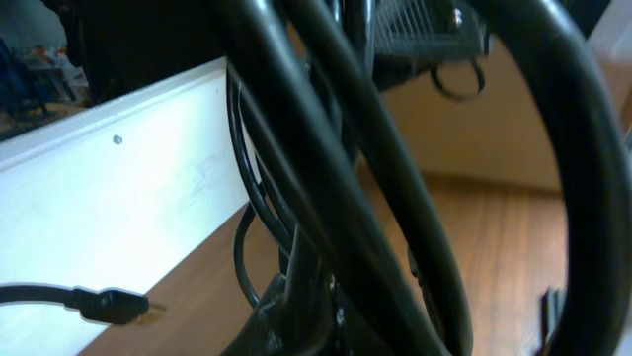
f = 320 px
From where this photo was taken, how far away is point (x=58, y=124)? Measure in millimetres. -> Looking through the camera, point (x=58, y=124) is about 571mm away.
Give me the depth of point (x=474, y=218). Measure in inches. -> Point (x=474, y=218) sits 29.9in from the camera.
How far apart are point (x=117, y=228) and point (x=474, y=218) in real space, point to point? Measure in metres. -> The distance from point (x=117, y=228) to point (x=474, y=218) is 0.786m.
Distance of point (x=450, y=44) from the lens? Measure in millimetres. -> Measured from the camera, point (x=450, y=44) is 187mm away.
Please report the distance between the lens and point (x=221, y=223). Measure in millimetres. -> From where the picture was taken, point (x=221, y=223) is about 889mm away.
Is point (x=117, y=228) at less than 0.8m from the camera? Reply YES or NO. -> YES
